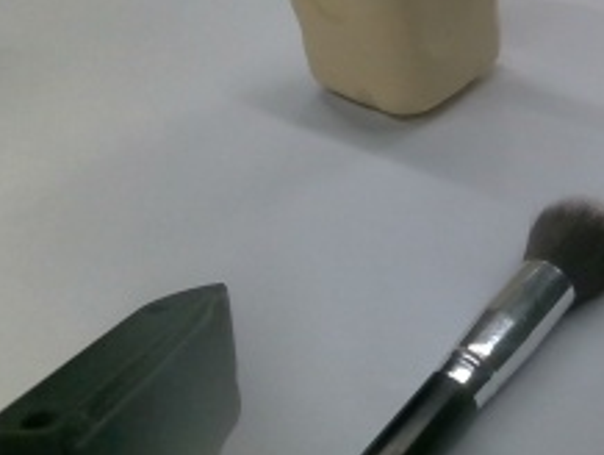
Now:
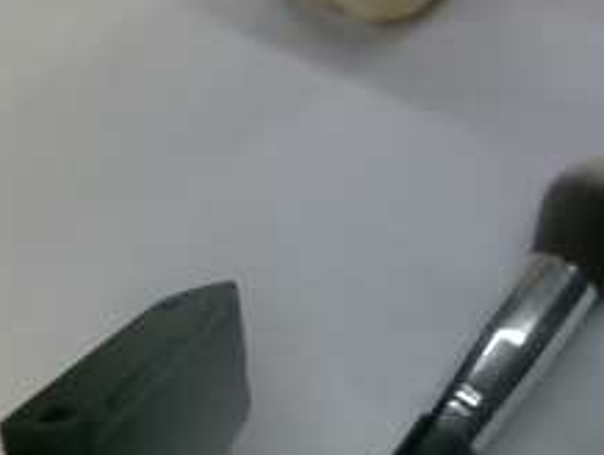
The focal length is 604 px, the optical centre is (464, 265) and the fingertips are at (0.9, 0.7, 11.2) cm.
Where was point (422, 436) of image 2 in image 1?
[426, 394]
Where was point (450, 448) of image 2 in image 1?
[451, 402]
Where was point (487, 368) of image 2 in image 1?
[484, 340]
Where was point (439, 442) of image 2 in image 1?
[442, 396]
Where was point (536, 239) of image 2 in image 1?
[526, 252]
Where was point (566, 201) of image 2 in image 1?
[552, 221]
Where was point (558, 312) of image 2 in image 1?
[543, 304]
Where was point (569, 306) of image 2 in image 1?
[552, 301]
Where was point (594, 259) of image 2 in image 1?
[575, 265]
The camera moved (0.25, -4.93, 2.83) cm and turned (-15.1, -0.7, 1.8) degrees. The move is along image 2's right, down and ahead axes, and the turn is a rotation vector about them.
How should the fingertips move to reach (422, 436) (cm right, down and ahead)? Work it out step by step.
In image 1: (426, 394)
Lens distortion: small
Corrected for the turn = (426, 394) rotated by (15.1, 0.7, -1.8) degrees = (436, 234)
Disparity in y = 234 - 436 = -202 px
Pixels from centre = 234 - 265 = -31 px
Depth = (focal length * move down - pixels from centre * move ahead) / disparity = (604 * (-4.93) - (-31) * 2.83) / (-202) = (-2977.72 - (-87.73)) / (-202) = -2889.99 / (-202) = 14.3 cm
Right of the camera = (x - centre x) * depth / focal length = (422 - 464) * 14.3 / 604 = -1.0 cm
Down from the camera = (y - centre y) * depth / focal length = (436 - 265) * 14.3 / 604 = 4.0 cm
From the fingertips = (right, down, depth) - fingertips = (-1.0, 4.0, 14.3) - (0.9, 0.7, 11.2) = (-1.9, 3.3, 3.1) cm
Between the fingers? no
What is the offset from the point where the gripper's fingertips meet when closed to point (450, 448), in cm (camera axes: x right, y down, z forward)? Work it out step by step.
In image 1: (451, 402)
Lens distortion: small
Corrected for the turn = (451, 402) rotated by (15.1, 0.7, -1.8) degrees = (460, 241)
Disparity in y = 241 - 448 = -207 px
Pixels from centre = 241 - 265 = -24 px
Depth = (focal length * move down - pixels from centre * move ahead) / disparity = (604 * (-4.93) - (-24) * 2.83) / (-207) = (-2977.72 - (-67.92)) / (-207) = -2909.8 / (-207) = 14.1 cm
Right of the camera = (x - centre x) * depth / focal length = (450 - 464) * 14.1 / 604 = -0.3 cm
Down from the camera = (y - centre y) * depth / focal length = (448 - 265) * 14.1 / 604 = 4.3 cm
From the fingertips = (right, down, depth) - fingertips = (-0.3, 4.3, 14.1) - (0.9, 0.7, 11.2) = (-1.2, 3.6, 2.9) cm
Between the fingers? no
